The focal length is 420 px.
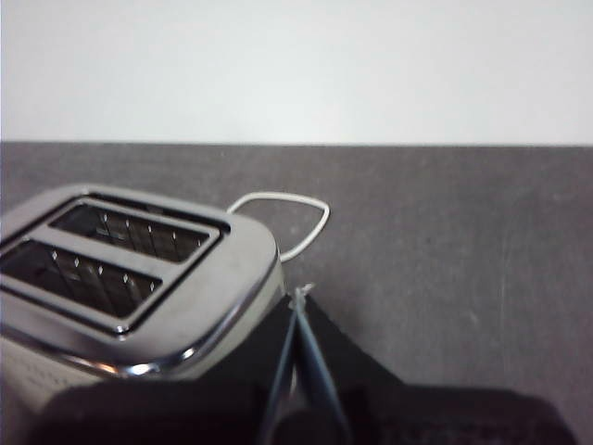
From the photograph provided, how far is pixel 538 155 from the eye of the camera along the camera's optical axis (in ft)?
2.350

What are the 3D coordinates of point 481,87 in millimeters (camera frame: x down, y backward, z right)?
(-225, -707, 299)

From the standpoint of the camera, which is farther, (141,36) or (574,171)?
(141,36)

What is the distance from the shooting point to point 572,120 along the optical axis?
707 mm

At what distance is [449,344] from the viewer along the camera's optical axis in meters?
0.435

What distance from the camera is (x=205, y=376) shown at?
8.0 centimetres

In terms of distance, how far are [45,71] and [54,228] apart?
2.198 feet

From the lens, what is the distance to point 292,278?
20.87 inches

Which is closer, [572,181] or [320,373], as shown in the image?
[320,373]

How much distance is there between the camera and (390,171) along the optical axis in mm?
715

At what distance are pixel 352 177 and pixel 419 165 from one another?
0.392 feet

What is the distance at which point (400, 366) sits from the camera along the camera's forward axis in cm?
41.9

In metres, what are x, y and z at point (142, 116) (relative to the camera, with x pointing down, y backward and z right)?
(-0.217, -0.869, -0.335)

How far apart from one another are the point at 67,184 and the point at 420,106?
2.159ft

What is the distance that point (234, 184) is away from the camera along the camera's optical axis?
2.383 feet

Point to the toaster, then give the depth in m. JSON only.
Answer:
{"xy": [140, 270], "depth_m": 0.290}

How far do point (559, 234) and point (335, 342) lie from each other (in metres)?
0.561

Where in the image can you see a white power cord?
(324, 217)

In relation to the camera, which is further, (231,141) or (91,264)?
(231,141)
